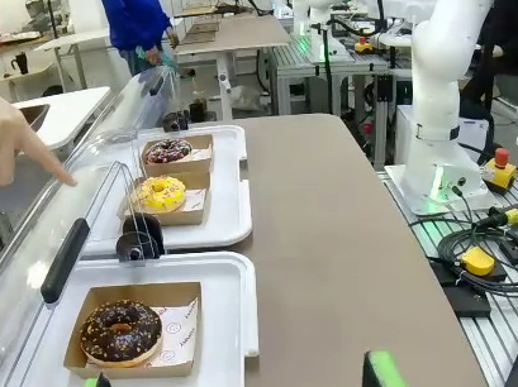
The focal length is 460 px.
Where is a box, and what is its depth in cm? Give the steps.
Location: (175, 301)
Endpoints: (74, 330), (199, 330)
Span in pixels = 199 - 74 = 125 px
True span ≈ 14.6 cm
Depth = focal length × true span / span in pixels = 460 × 14.6 / 125 = 53.7 cm
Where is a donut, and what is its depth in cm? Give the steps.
Location: (122, 333)
Endpoints: (81, 334), (161, 334)
Span in pixels = 161 - 81 = 80 px
True span ≈ 9.1 cm
Depth = focal length × true span / span in pixels = 460 × 9.1 / 80 = 52.3 cm
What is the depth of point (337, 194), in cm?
75.4
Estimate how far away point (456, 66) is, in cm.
73.4
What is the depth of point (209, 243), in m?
0.64
